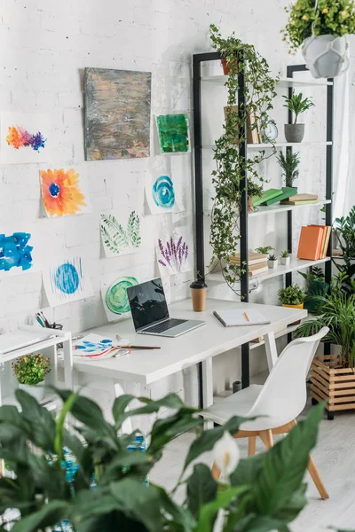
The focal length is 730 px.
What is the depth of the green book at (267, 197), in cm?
413.7
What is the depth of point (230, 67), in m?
3.646
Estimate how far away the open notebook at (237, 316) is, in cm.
338.1
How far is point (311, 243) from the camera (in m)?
4.500
